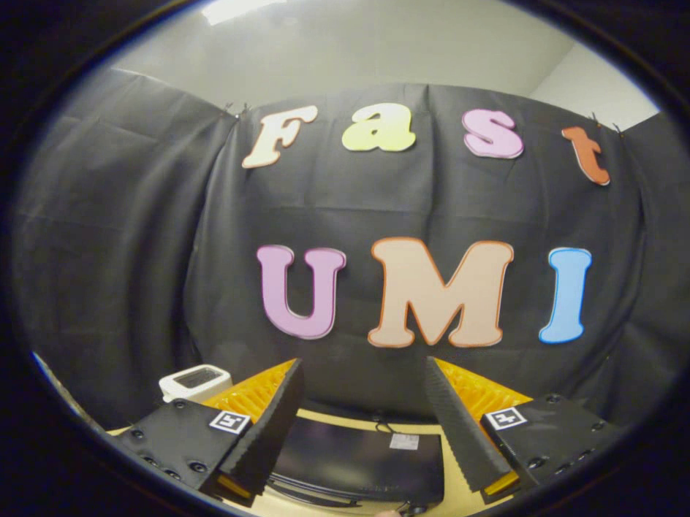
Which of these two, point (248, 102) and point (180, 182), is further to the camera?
point (248, 102)

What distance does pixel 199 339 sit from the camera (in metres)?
0.701

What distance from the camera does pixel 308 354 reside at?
0.631 meters

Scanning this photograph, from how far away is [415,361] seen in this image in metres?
0.542

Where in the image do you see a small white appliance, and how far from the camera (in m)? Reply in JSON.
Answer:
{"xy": [194, 383], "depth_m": 0.441}

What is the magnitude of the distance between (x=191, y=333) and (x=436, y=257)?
852 mm

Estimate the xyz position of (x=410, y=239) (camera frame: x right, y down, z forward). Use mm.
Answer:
(158, -55, 567)

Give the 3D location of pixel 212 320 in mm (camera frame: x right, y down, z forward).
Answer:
(-468, 241, 719)

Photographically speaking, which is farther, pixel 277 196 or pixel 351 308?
pixel 277 196

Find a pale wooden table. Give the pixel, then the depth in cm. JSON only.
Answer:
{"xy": [333, 417], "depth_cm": 54.3}

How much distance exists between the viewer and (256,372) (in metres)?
0.680

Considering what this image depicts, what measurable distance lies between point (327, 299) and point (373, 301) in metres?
0.125

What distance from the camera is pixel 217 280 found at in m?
0.727

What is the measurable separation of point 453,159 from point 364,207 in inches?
11.71

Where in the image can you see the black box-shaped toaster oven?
(363, 458)

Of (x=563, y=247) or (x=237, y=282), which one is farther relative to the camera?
(x=237, y=282)

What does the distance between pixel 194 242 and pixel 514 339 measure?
1.064 m

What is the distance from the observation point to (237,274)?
714 mm

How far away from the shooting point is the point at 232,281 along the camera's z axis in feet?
2.355

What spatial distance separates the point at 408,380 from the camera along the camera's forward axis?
0.542m
